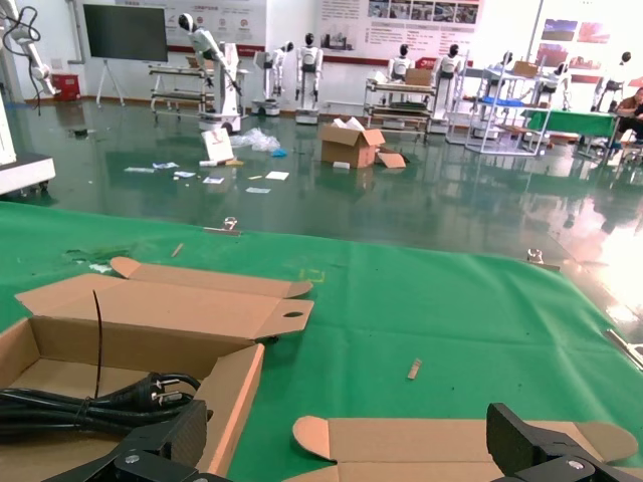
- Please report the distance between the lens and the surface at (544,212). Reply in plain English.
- The depth is 326 centimeters.
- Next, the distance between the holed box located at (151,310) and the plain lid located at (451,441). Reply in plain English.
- About 34 centimeters, straight-line.
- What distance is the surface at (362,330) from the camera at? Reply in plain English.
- It's 51 centimeters away.
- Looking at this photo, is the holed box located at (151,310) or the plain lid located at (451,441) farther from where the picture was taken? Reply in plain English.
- I'd go with the holed box.
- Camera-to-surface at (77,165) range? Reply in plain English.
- The camera is 345 centimeters from the surface at (77,165).
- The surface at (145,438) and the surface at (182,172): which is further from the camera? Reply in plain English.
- The farther one is the surface at (182,172).
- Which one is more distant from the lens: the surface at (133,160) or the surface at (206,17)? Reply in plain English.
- The surface at (206,17) is the farther one.
